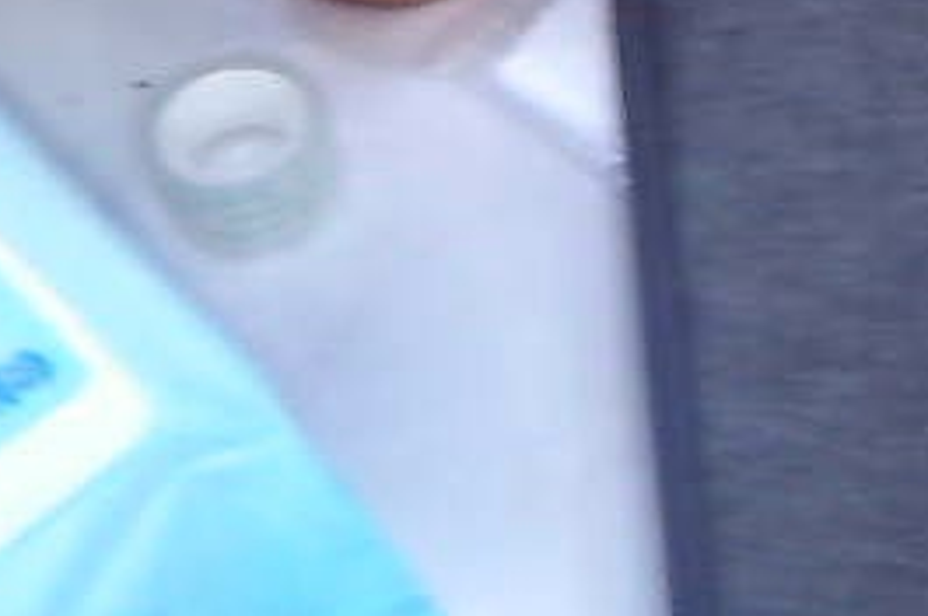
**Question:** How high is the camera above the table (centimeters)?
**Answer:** 29.5 cm

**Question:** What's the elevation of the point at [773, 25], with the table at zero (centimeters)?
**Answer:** 2.7 cm

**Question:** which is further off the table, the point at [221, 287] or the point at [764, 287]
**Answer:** the point at [764, 287]

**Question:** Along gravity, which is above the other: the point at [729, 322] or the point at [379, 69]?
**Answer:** the point at [729, 322]

